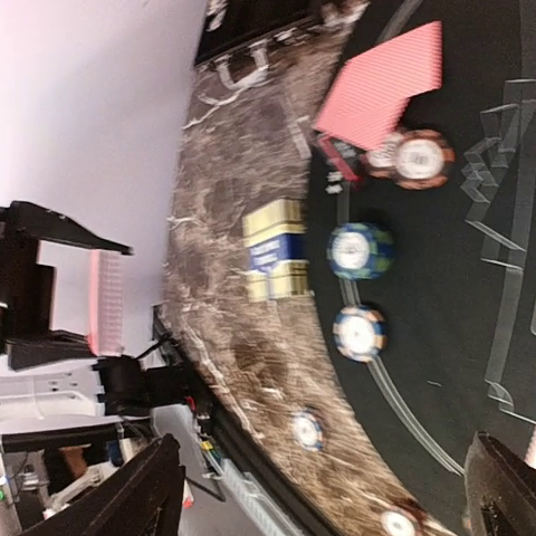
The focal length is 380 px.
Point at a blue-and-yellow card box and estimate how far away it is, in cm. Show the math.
Position in the image: (273, 229)
Edge pixels: (271, 202), (279, 297)
Size in the image = sqrt((279 - 271)^2 + (297 - 202)^2) = 95 px
Actual size ≈ 8.8 cm
Distance = focal length * actual size / size in the image = 380 * 8.8 / 95 = 35.2 cm
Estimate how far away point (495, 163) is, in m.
0.205
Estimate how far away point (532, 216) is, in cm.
18.9
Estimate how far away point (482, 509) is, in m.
0.081
